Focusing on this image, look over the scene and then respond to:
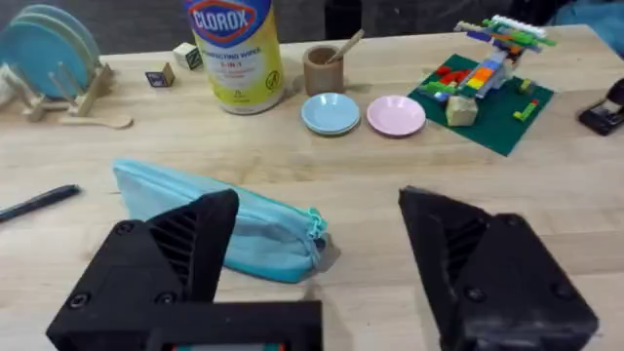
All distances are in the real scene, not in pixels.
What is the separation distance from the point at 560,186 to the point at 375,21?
7.081ft

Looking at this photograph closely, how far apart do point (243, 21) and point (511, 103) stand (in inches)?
15.00

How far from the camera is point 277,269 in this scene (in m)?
0.34

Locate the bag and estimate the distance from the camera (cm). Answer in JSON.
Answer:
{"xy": [265, 219], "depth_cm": 30.2}

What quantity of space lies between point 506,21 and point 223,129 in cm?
40.1

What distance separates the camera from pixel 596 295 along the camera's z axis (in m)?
0.34

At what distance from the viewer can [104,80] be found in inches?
23.28

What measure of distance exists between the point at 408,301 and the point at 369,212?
0.11m

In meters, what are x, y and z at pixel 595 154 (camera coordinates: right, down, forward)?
(0.349, -0.020, 0.445)

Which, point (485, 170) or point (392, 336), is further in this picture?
point (485, 170)

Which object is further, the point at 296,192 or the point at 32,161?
the point at 32,161

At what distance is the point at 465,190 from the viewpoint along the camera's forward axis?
0.42 metres

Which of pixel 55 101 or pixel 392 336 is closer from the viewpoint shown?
pixel 392 336

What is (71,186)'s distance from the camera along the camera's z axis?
440 millimetres

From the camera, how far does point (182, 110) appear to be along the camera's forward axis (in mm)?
536

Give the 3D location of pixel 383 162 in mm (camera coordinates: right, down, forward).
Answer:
(86, -10, 453)

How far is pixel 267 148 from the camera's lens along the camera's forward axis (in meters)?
0.48

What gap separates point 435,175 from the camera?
0.44 meters
